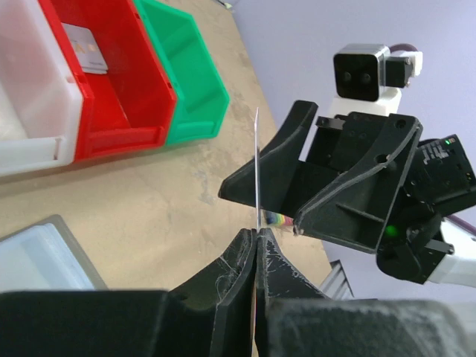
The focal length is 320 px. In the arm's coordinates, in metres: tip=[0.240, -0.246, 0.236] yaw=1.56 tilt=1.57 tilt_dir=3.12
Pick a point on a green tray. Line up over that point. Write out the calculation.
Green tray: at (175, 37)
Going straight down, the gripper lands at: (29, 327)
Offset right in the image ≈ -0.013 m, ignoring height (the point only appears right of the landing spot because of the viewpoint)
Offset up in the image ≈ 0.397 m
Image right, in the arm's axes = (cos(yaw), sin(yaw)) = (cos(1.56), sin(1.56)) = (0.011, 1.000)
Image up, in the arm's axes = (-sin(yaw), cos(yaw)) = (-1.000, 0.011)
Move = offset right × image right + offset up × image up = -0.013 × (0.011, 1.000) + 0.397 × (-1.000, 0.011) = (-0.397, -0.009) m
Goal = tip + move = (0.240, -0.246) + (-0.397, -0.009) = (-0.157, -0.255) m
Length of the move = √((-0.397)² + (-0.009)²) = 0.397 m
Already lined up (within 0.02 m)? 0.397 ≥ 0.02, so no
